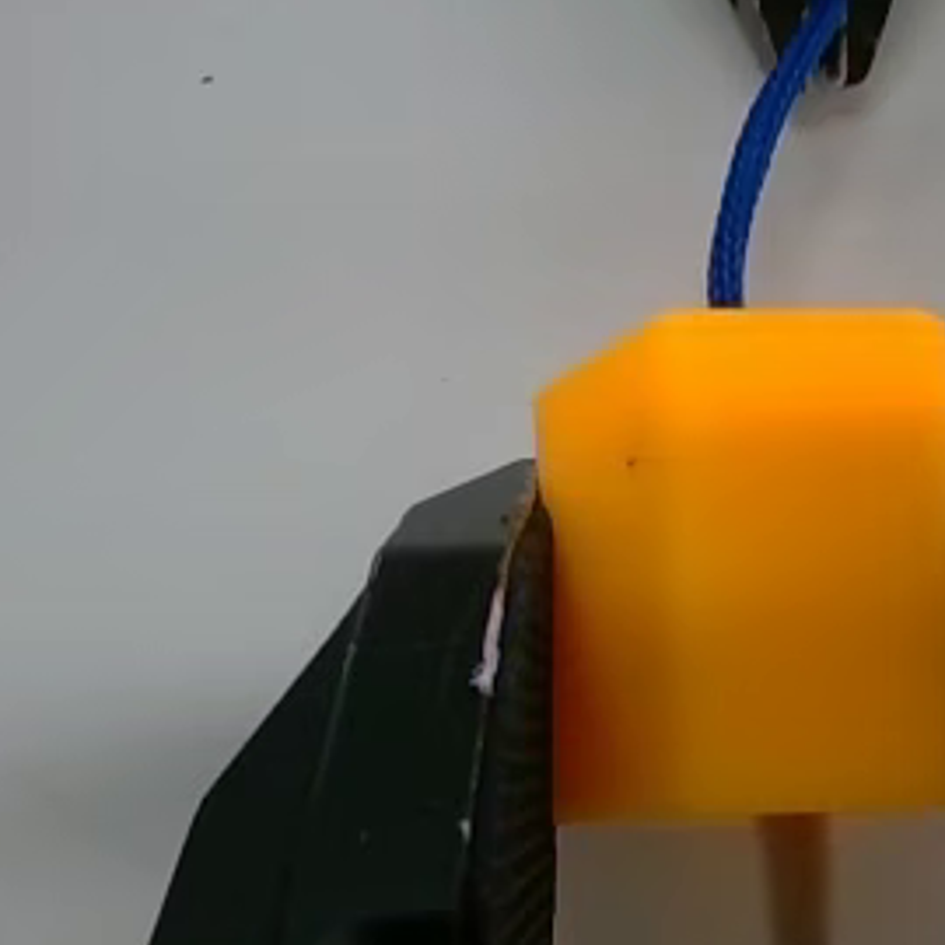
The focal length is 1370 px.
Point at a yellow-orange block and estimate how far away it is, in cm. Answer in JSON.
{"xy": [782, 614], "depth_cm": 7.9}
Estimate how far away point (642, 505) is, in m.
0.083
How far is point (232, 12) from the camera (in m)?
0.120
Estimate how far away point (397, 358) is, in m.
0.110
